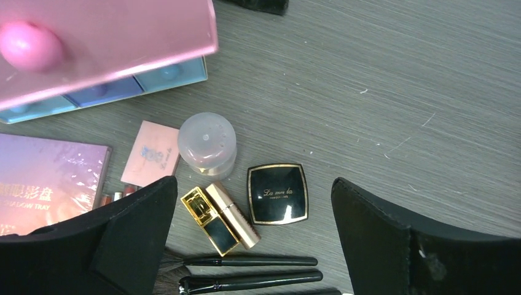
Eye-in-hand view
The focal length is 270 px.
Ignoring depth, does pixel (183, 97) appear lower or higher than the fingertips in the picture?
higher
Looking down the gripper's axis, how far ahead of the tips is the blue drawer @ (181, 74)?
0.148 m
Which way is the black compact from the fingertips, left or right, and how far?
0.025 m right
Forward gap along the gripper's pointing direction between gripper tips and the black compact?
0.073 m
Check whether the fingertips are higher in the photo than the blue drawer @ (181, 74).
no
